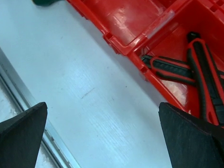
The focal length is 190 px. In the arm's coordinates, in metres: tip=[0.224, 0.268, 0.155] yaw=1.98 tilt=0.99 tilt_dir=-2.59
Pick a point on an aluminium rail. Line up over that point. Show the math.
Aluminium rail: pixel (21, 101)
Going straight down, the gripper lands at: (124, 105)
Gap right in the picture ~ -0.194 m
Gap up in the picture ~ 0.009 m
Picture right, in the arm's axes = (cos(yaw), sin(yaw)) = (cos(1.98), sin(1.98)) = (-0.398, 0.917)
Picture up, in the arm's axes = (-sin(yaw), cos(yaw)) = (-0.917, -0.398)
Move = gap right * picture right + gap up * picture up = -0.194 * (-0.398, 0.917) + 0.009 * (-0.917, -0.398) = (0.069, -0.181) m
New position = tip + move = (0.224, 0.268) + (0.069, -0.181) = (0.293, 0.087) m
Distance to move = sqrt(0.069**2 + (-0.181)**2) = 0.194 m
Already lined up (within 0.02 m)? 0.194 >= 0.02, so no
